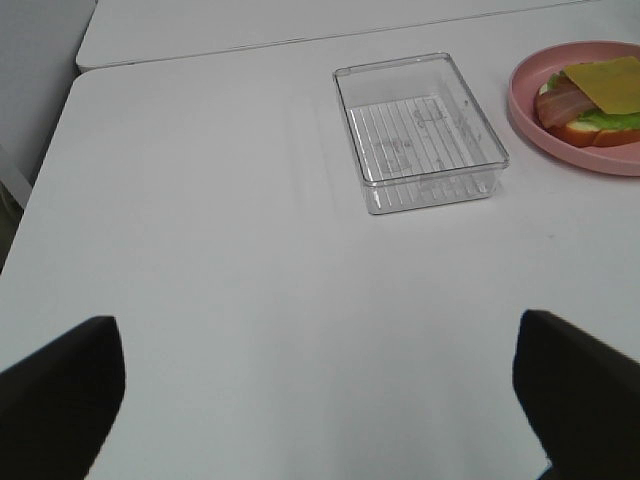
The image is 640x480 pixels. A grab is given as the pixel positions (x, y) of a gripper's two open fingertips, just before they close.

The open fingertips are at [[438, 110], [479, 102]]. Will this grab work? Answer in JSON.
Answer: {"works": true}

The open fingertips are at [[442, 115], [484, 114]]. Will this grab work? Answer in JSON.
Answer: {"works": true}

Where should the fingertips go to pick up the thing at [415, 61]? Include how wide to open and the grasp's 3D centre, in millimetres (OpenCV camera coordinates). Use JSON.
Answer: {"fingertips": [[447, 132], [494, 123]], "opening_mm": 51, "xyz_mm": [159, -94, 516]}

